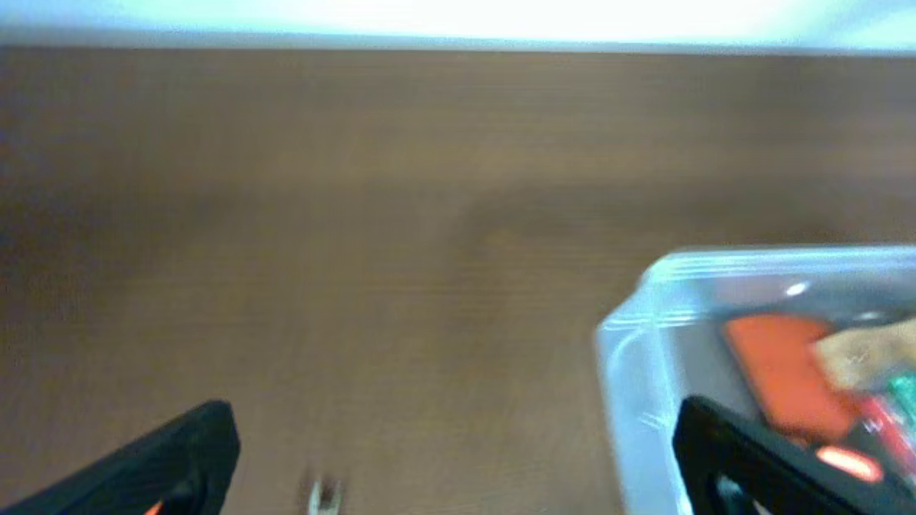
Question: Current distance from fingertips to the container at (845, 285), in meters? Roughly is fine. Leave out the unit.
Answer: 0.32

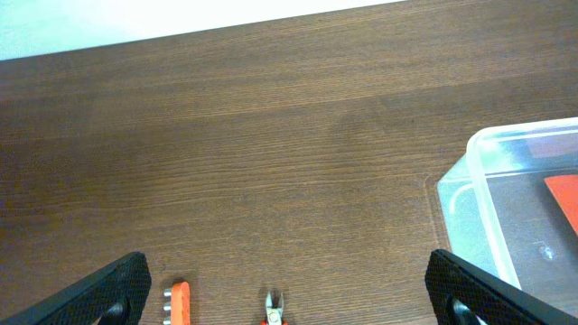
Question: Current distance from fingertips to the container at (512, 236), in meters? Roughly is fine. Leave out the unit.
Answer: 0.29

